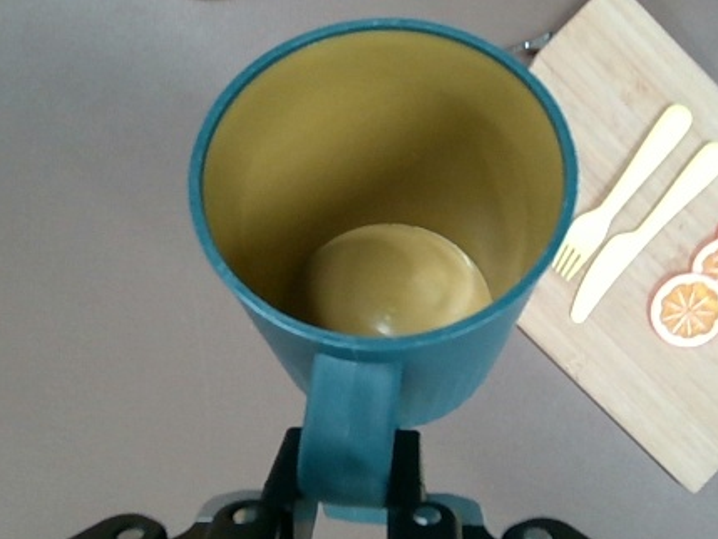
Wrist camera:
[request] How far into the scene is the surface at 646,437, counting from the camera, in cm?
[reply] 49.9 centimeters
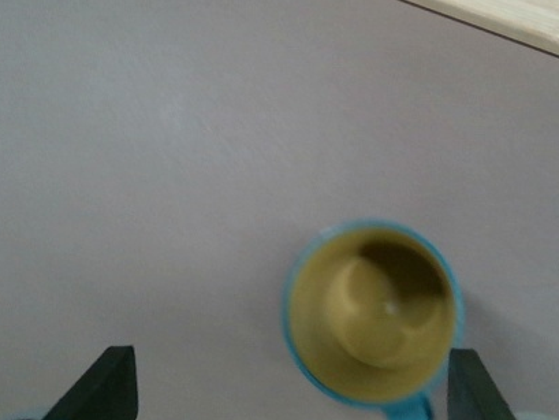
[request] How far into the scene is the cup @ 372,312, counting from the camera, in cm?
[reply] 32.8 centimeters
